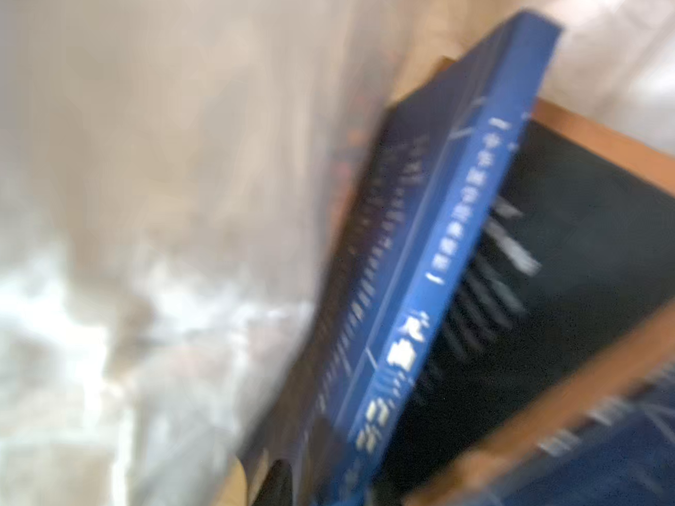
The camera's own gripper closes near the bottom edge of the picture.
- How far do the fingertips need to slide left or right to match up with the blue paperback at (441,222) (centimeters)? Reply in plain English.
- Roughly 2.5 centimeters to the right.
- Before approaching the orange-edged dark book at (585,280), how far must I move horizontally and vertically to be lined up (centimeters)? Reply in plain English.
- Jog 6.3 centimeters to the right and 5.0 centimeters up.
- Along the gripper's pointing direction, would the blue paperback at (441,222) lie beyond a 2.9 centimeters advance? (yes/no)
- no
- Quick one: in the hand's frame, is the blue paperback at (441,222) up or down from the tool line, and how far (centimeters)? Reply in plain English.
- Nudge it 6.4 centimeters up.
- How far forward along the approach axis does the orange-edged dark book at (585,280) sit relative to the gripper's fingertips (centimeters)? Reply in plain English.
- Estimated 1.5 centimeters.
